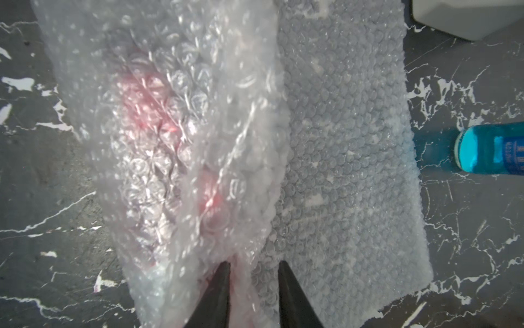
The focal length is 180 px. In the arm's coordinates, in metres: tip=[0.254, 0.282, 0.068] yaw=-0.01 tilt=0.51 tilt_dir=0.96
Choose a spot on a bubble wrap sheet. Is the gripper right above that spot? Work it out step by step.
Bubble wrap sheet: at (340, 142)
Going straight down, the gripper lands at: (234, 228)
Error right in the image: about 0.100 m
Error up in the image: about 0.069 m
Image right, in the arm's axes = (cos(yaw), sin(yaw)) = (cos(-0.01), sin(-0.01)) = (1.000, -0.010)
Image up, in the arm's axes = (-sin(yaw), cos(yaw)) = (0.010, 1.000)
Move = error right * image right + error up * image up = 0.100 * (1.000, -0.010) + 0.069 * (0.010, 1.000) = (0.101, 0.068) m
New position = tip + move = (0.254, 0.282) + (0.101, 0.068) = (0.355, 0.350) m
Length of the move = sqrt(0.101^2 + 0.068^2) = 0.122 m
Lined up (within 0.02 m)? 0.122 >= 0.02, so no
